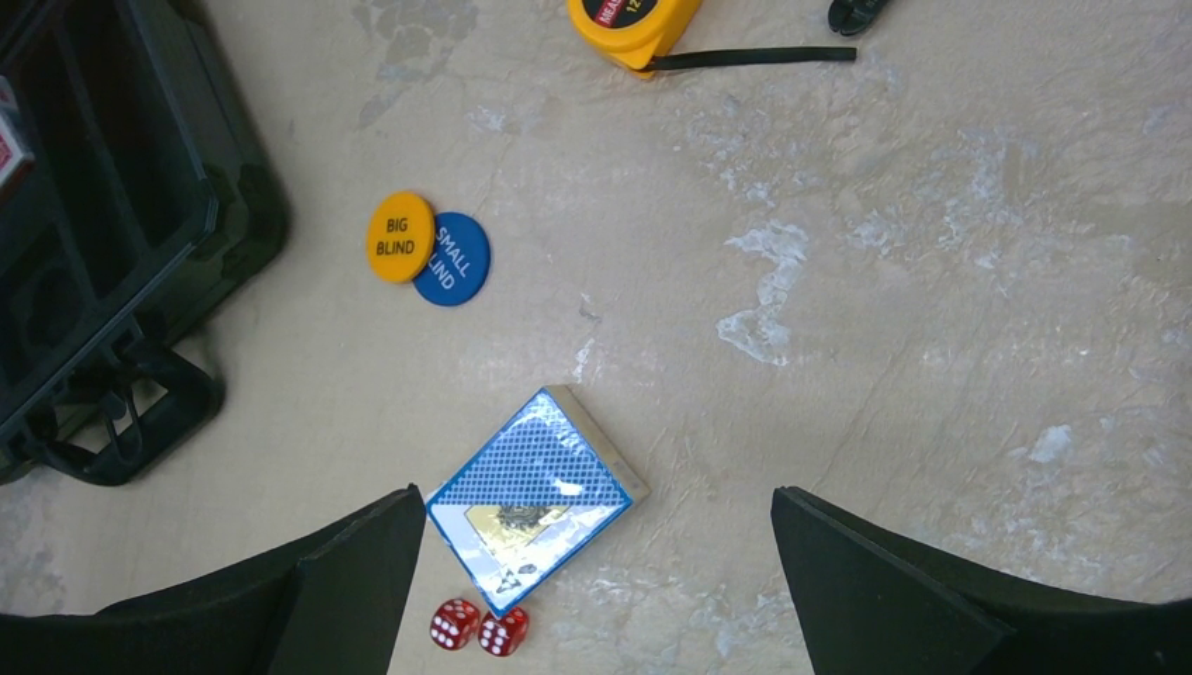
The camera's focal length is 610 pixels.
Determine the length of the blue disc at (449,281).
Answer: About 4.7 cm.
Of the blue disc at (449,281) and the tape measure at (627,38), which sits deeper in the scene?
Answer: The blue disc.
